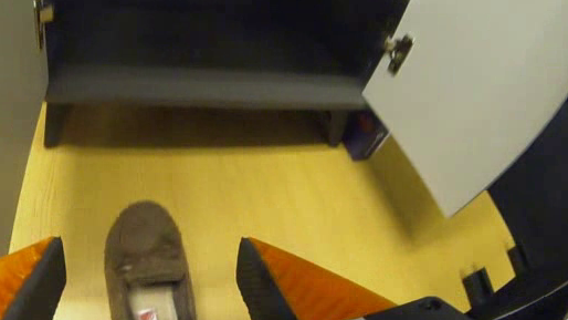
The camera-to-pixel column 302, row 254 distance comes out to 0.458 m.
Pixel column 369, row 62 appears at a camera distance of 0.526 m.
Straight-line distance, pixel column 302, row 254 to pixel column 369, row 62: 0.328 m.
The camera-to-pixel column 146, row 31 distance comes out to 0.483 m.
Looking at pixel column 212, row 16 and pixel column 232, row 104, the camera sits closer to pixel column 232, row 104.
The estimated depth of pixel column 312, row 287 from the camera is 0.120 m.
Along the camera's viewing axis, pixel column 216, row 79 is 0.457 m out.
